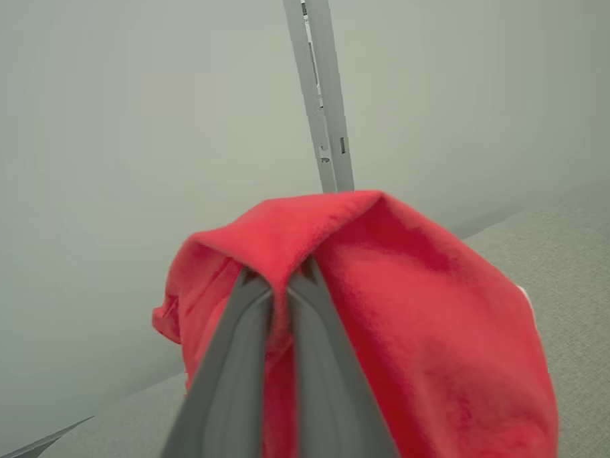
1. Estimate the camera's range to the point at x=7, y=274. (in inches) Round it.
21in
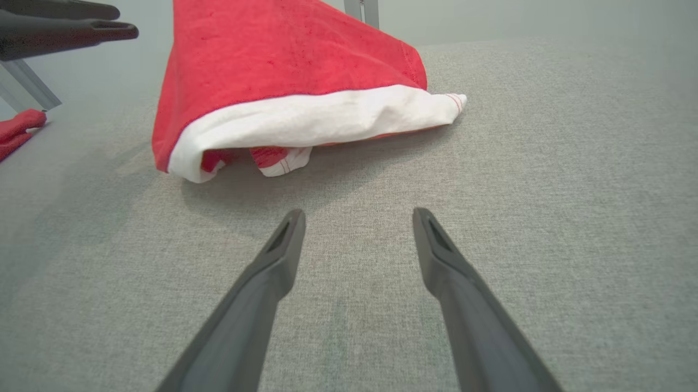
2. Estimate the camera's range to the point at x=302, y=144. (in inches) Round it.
6in
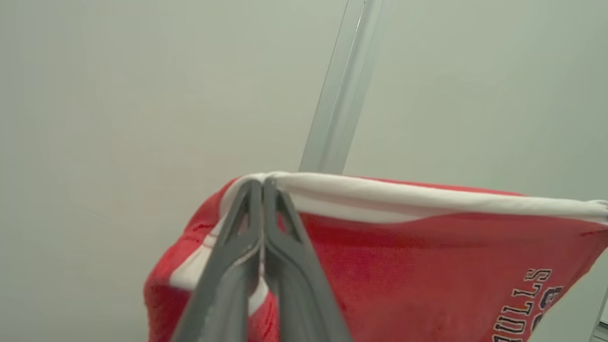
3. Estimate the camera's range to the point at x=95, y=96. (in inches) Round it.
13in
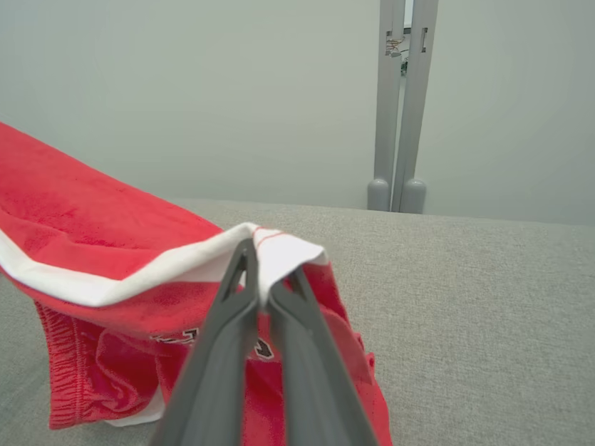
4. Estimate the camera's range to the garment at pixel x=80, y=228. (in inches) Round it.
7in
